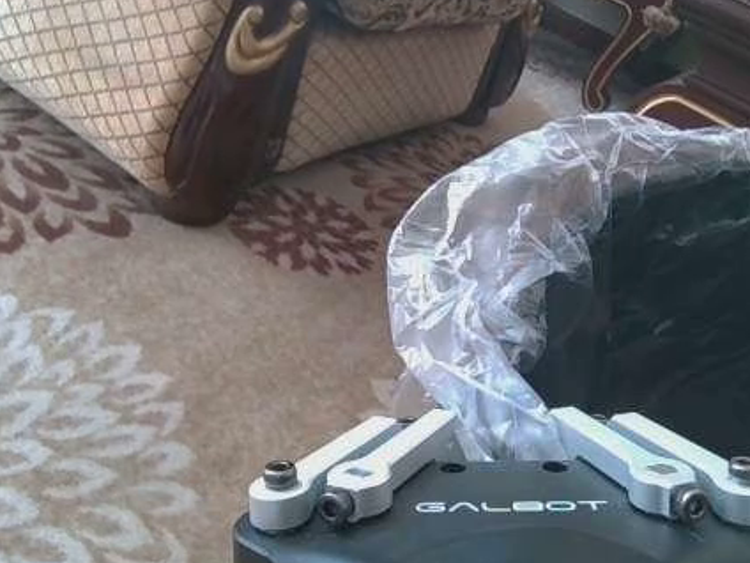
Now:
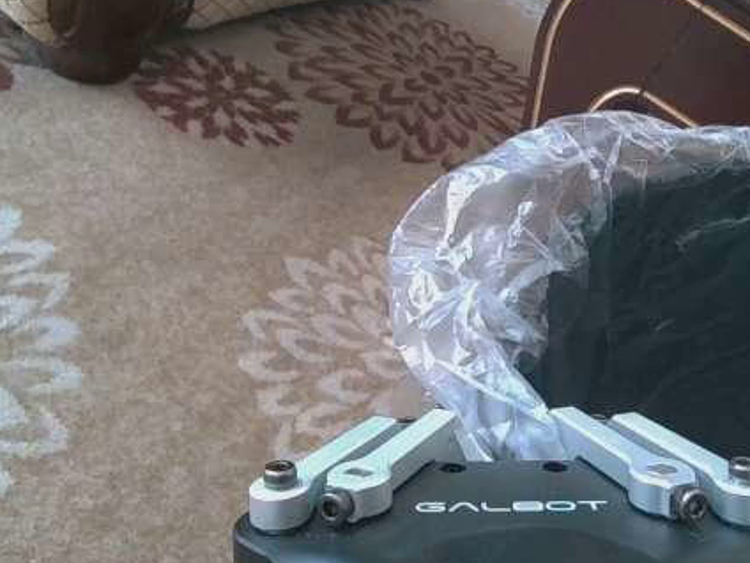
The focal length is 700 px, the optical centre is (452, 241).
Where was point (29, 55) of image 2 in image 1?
[142, 204]
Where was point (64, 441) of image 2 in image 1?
[184, 561]
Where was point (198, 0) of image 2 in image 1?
[287, 147]
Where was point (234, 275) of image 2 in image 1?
[326, 398]
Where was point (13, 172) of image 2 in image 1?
[133, 310]
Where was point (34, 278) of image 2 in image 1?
[154, 407]
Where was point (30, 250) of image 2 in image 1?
[150, 381]
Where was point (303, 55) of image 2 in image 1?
[376, 187]
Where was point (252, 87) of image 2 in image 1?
[332, 220]
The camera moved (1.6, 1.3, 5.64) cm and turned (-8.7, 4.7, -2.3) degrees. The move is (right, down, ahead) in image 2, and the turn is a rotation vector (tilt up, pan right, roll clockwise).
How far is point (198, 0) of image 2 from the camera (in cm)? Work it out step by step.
Same point in image 1: (287, 147)
Lens distortion: small
Corrected for the turn = (287, 147) rotated by (8.7, -4.7, 2.3) degrees = (225, 24)
Shift in x = 225 - 198 = 27 px
Pixels from centre = 225 - 452 = -227 px
Depth = (focal length × move right - pixels from centre × move ahead) / shift = (700 × 1.6 - (-227) × 5.64) / 27 = (1120 - (-1280.28)) / 27 = 2400.28 / 27 = 88.9 cm
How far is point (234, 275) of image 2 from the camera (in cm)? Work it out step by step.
Same point in image 1: (326, 398)
Lens distortion: small
Corrected for the turn = (326, 398) rotated by (8.7, -4.7, 2.3) degrees = (265, 285)
Shift in x = 265 - 234 = 31 px
Pixels from centre = 265 - 452 = -187 px
Depth = (focal length × move right - pixels from centre × move ahead) / shift = (700 × 1.6 - (-187) × 5.64) / 31 = (1120 - (-1054.68)) / 31 = 2174.68 / 31 = 70.2 cm
